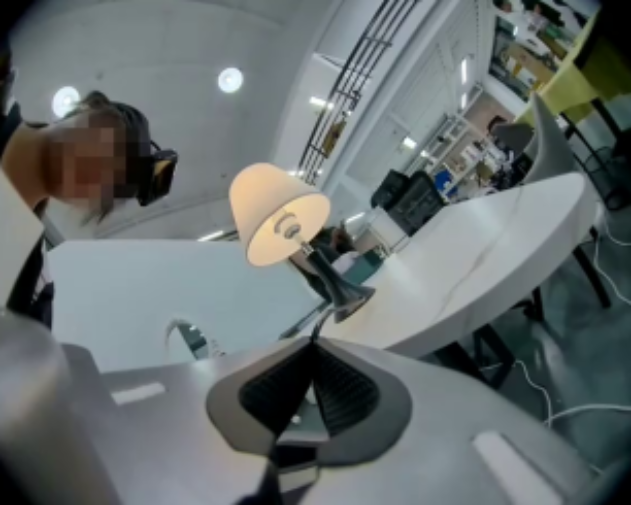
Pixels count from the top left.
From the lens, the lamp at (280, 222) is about 0.34 m away.
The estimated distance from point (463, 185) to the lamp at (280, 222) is 3.20 m.
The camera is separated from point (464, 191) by 2.09 m.
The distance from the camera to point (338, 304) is 0.29 m.
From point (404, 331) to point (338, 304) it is 0.21 m.
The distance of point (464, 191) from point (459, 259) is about 3.21 m.
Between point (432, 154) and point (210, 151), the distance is 5.30 m.
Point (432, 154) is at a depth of 2.36 m.
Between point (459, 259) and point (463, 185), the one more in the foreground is point (459, 259).
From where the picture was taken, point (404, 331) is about 0.09 m away.
